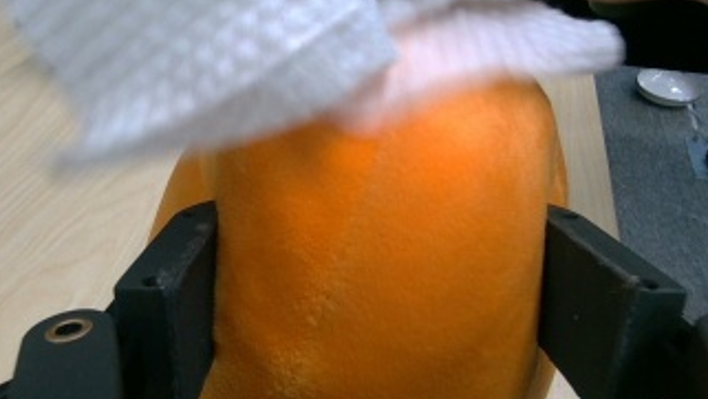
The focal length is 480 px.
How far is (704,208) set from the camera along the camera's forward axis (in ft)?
3.740

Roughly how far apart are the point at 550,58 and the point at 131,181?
0.219 meters

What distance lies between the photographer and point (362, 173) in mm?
89

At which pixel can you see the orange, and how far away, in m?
(371, 289), 0.073 m

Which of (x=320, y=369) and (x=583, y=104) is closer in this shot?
(x=320, y=369)

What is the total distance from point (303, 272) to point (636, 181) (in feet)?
4.339

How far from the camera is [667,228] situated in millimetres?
1097

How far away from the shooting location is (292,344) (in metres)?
0.074

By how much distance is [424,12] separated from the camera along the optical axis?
100mm

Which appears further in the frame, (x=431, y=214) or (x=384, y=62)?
(x=384, y=62)

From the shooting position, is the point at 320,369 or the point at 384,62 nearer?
the point at 320,369

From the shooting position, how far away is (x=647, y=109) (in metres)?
1.406

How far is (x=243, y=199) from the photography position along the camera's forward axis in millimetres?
78

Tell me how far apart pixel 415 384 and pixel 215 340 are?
0.113ft

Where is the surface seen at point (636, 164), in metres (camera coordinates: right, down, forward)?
(0.714, -0.090, 1.243)

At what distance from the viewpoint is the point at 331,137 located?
0.299 feet

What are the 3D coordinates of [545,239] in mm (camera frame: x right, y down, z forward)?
(36, 8, 92)

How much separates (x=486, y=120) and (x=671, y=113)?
5.175 feet
